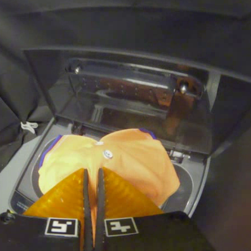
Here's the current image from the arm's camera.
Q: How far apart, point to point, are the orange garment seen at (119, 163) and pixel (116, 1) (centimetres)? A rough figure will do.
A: 47 centimetres
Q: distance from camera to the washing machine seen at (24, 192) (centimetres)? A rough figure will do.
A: 32 centimetres
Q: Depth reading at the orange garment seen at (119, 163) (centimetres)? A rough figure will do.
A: 15 centimetres
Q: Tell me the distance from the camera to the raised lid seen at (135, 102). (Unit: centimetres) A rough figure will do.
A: 26 centimetres
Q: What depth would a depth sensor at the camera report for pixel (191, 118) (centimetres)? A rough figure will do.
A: 26 centimetres
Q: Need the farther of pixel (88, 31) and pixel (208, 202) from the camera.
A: pixel (88, 31)
